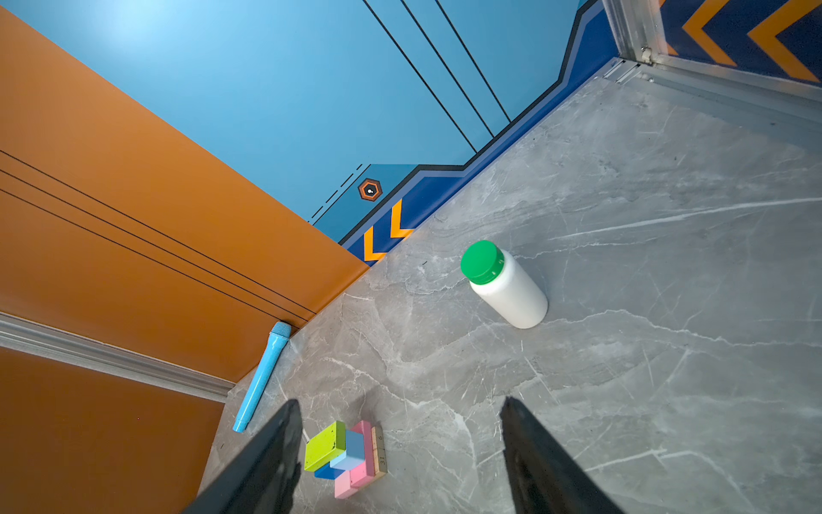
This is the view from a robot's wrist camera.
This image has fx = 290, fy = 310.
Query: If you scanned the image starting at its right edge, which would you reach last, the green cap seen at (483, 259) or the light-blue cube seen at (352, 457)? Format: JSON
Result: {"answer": "the light-blue cube"}
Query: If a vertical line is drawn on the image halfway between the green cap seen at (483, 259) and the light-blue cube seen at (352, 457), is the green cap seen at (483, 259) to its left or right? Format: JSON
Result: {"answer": "right"}
